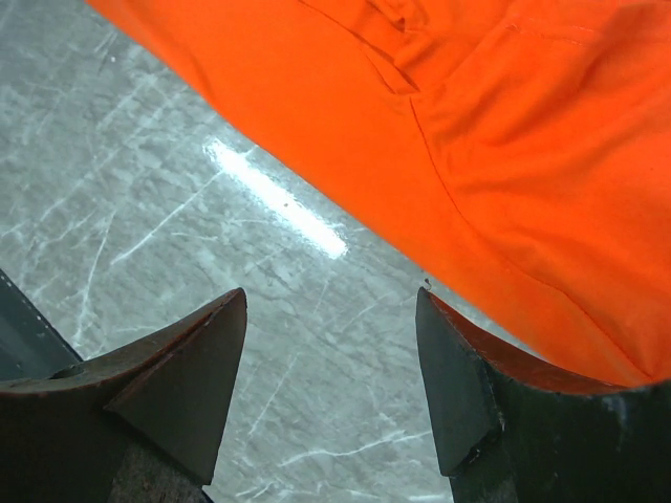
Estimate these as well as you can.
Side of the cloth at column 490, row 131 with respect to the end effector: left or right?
Right, no doubt.
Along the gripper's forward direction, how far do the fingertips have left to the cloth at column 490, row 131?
Roughly 11.5 centimeters ahead of the tips.
